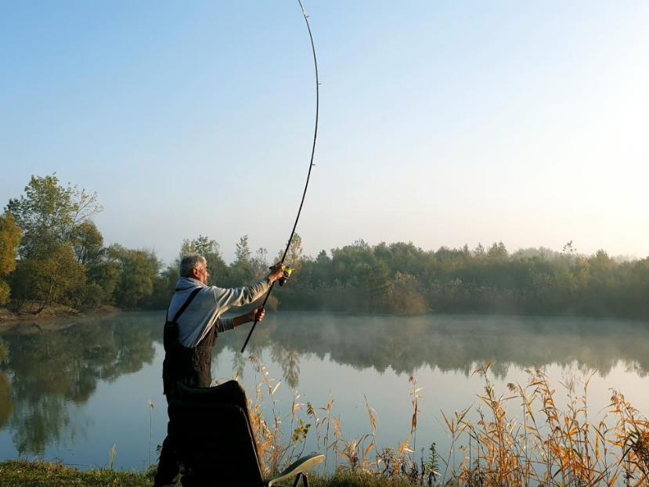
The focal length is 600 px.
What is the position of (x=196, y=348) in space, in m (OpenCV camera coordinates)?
(-0.65, 0.53, 3.05)

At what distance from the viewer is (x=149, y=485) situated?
14.7ft

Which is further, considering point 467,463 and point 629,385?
point 629,385

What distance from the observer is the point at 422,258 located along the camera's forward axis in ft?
140

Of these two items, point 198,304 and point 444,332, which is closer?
point 198,304

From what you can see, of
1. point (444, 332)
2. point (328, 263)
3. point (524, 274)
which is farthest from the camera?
point (328, 263)

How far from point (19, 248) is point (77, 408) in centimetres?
2640

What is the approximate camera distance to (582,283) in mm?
33936

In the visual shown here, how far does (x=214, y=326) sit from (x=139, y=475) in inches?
91.8

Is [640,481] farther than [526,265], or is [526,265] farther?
[526,265]

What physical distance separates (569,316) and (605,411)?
25371 millimetres

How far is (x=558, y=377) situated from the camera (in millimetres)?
12800

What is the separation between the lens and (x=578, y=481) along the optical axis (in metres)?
4.27

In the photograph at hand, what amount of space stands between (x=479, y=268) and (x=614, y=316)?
883 centimetres

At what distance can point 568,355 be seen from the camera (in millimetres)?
16729

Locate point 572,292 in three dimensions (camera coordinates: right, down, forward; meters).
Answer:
(13.89, 2.75, 33.96)

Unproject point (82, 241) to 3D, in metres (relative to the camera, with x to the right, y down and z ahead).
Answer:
(-14.72, -0.11, 36.66)

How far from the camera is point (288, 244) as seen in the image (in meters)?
4.38

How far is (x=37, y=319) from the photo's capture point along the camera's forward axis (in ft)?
102

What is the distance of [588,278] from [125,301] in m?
28.3

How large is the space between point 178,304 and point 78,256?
36.6 meters

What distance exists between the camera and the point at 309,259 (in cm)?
4568

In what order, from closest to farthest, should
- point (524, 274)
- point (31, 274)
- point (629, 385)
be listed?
1. point (629, 385)
2. point (31, 274)
3. point (524, 274)
